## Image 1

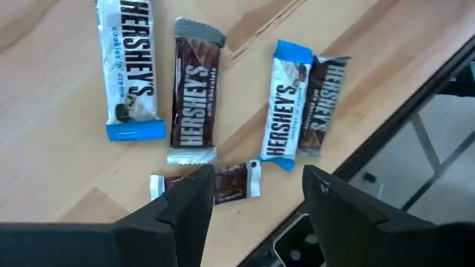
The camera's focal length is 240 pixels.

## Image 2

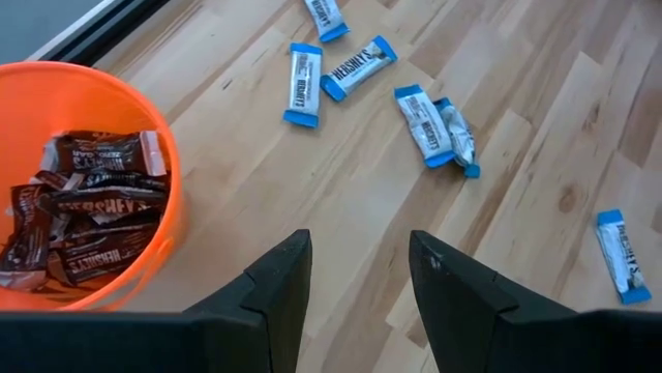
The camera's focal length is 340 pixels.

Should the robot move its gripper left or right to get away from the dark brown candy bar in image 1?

left

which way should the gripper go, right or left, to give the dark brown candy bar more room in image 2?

right

